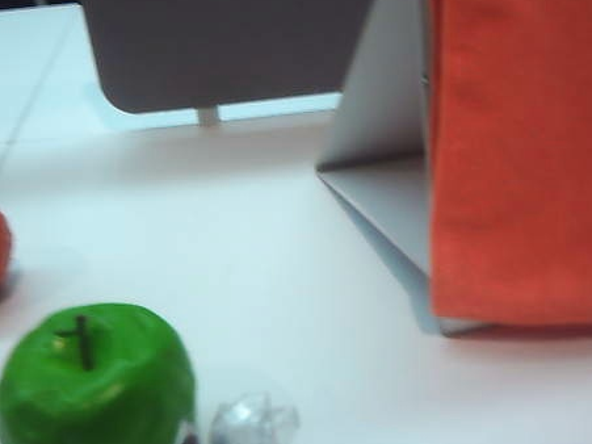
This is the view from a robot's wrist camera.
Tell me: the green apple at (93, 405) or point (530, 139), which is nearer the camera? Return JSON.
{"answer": "green apple at (93, 405)"}
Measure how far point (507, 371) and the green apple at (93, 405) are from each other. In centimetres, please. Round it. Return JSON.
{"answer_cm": 21}
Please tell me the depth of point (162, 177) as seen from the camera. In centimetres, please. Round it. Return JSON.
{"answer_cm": 52}
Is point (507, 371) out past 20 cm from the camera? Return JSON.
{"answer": true}
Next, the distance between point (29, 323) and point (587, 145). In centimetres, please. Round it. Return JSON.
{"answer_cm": 33}
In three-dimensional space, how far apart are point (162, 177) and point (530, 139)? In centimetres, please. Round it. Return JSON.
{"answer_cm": 31}
